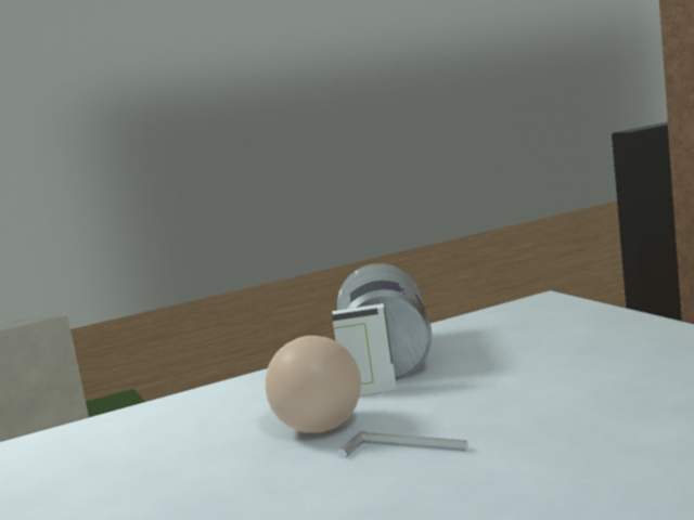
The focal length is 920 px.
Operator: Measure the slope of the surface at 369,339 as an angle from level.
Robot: Approx. 90 degrees.
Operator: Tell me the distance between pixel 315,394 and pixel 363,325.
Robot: Approx. 3.9 inches.
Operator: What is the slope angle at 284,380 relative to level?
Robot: Approx. 65 degrees.
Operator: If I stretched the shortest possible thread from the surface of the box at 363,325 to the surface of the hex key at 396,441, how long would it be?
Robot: Approx. 3.2 inches.
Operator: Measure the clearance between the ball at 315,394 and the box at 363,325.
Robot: Approx. 1.0 inches.
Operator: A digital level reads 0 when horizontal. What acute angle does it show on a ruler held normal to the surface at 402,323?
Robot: Approx. 0 degrees.
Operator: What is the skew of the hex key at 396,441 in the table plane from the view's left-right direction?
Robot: Approx. 29 degrees.
